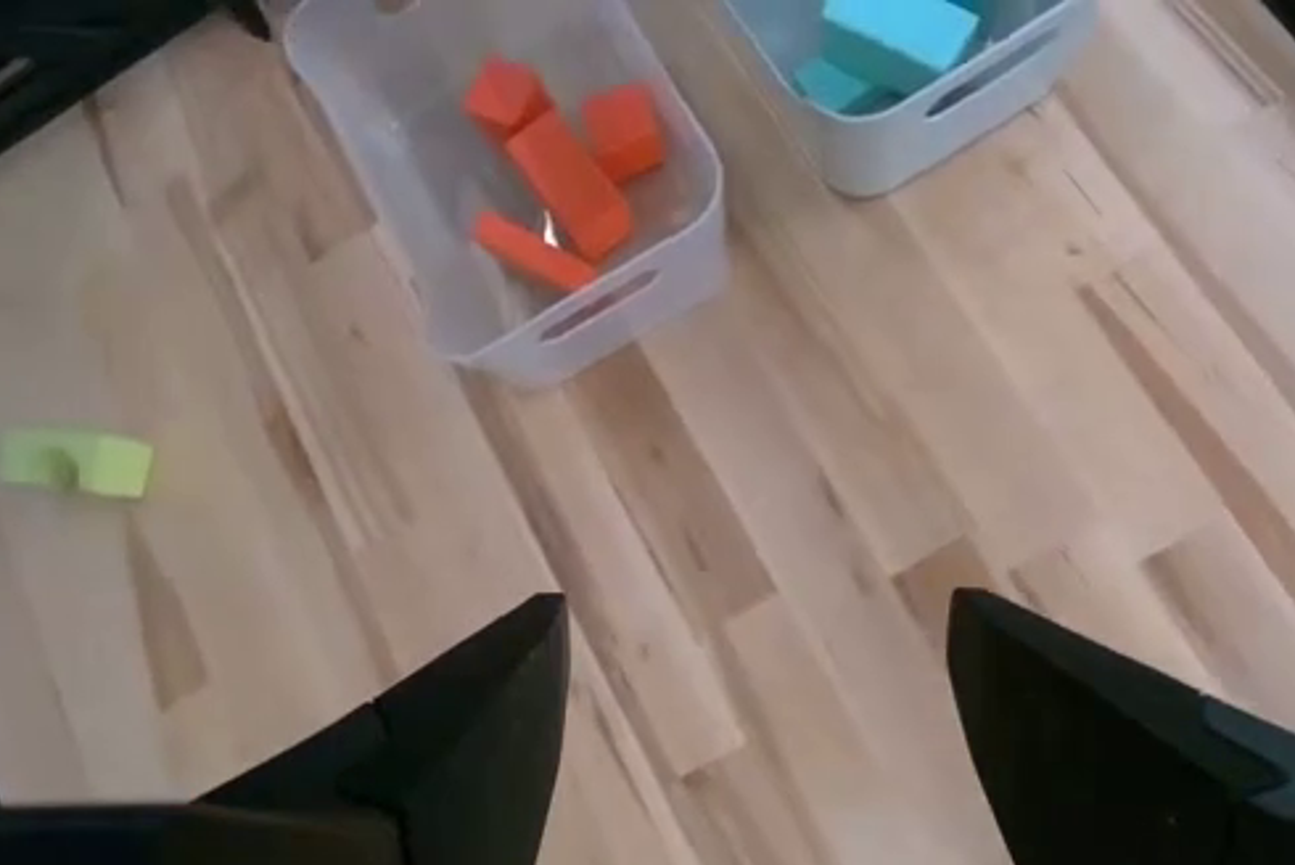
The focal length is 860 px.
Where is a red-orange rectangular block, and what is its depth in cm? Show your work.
Pixel: (585, 202)
Endpoints: (528, 124), (618, 246)
Span in the image = sqrt((618 - 528)**2 + (246 - 124)**2) = 152 px
Actual span ~ 6.9 cm
Distance from the camera = focal length * actual span / span in the image = 860 * 6.9 / 152 = 39.0 cm
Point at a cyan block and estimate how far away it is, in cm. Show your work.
Pixel: (897, 41)
Endpoints: (823, 47), (965, 47)
Span in the image = 965 - 823 = 142 px
Actual span ~ 6.4 cm
Distance from the camera = focal length * actual span / span in the image = 860 * 6.4 / 142 = 38.8 cm
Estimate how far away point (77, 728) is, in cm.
43.7
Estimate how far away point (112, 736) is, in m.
0.432
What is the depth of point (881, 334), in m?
0.392
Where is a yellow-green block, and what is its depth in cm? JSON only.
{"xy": [85, 461], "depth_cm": 42.5}
